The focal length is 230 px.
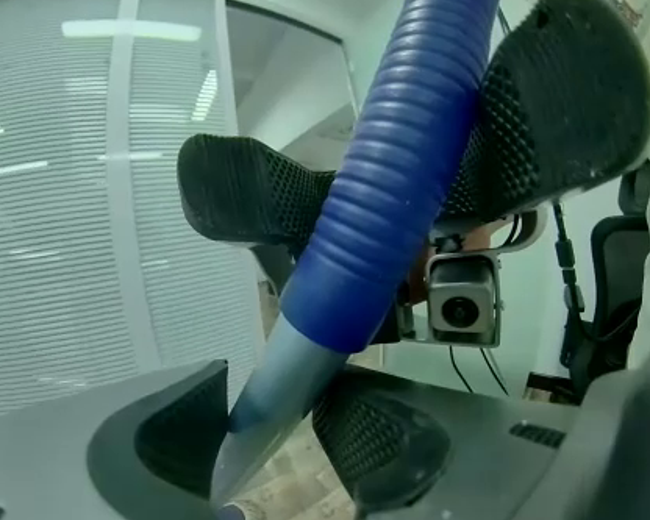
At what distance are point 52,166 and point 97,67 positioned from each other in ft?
1.504

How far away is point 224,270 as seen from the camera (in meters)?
0.905

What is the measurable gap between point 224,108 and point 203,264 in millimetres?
706

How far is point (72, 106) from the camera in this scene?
44.7cm

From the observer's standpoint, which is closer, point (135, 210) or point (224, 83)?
point (135, 210)

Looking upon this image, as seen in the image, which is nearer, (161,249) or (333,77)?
(161,249)

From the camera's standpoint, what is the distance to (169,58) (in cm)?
66.9

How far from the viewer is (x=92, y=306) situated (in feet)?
1.858

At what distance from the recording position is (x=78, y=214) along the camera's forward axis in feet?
1.709

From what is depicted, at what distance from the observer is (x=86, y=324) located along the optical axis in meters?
0.549

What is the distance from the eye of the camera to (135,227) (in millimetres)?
659

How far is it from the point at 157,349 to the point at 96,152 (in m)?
0.790

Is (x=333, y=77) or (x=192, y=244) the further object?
(x=333, y=77)

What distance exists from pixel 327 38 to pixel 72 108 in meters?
1.647

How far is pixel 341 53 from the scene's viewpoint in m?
1.430

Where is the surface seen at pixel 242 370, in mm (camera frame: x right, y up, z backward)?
(-350, -510, -970)

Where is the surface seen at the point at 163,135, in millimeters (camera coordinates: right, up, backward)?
(-610, 496, -702)
